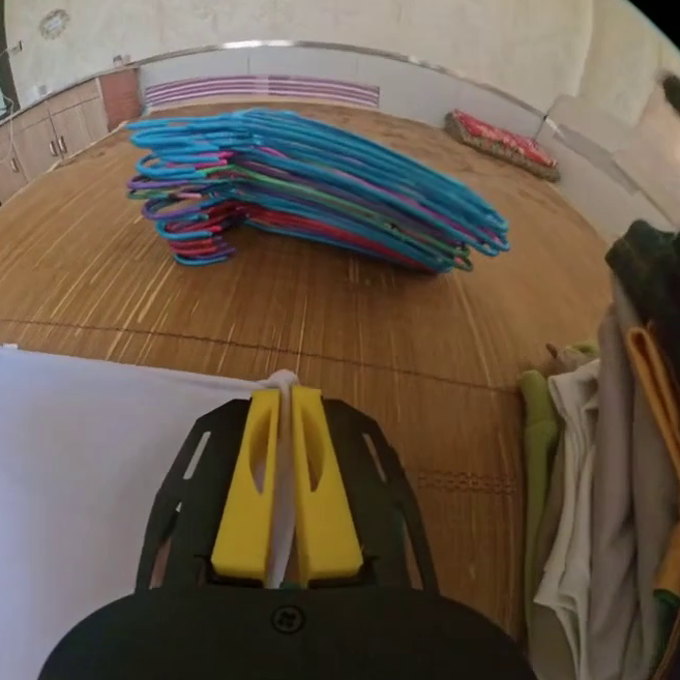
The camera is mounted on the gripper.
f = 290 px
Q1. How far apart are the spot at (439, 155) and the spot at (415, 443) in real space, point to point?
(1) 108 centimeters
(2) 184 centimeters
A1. (1)

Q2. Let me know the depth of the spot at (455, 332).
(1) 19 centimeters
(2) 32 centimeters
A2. (2)

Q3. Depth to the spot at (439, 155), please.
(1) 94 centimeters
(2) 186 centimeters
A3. (1)

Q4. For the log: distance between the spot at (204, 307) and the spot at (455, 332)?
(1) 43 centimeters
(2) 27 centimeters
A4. (2)

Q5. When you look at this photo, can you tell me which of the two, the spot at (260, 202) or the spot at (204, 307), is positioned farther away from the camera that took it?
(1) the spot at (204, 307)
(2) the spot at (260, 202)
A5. (2)

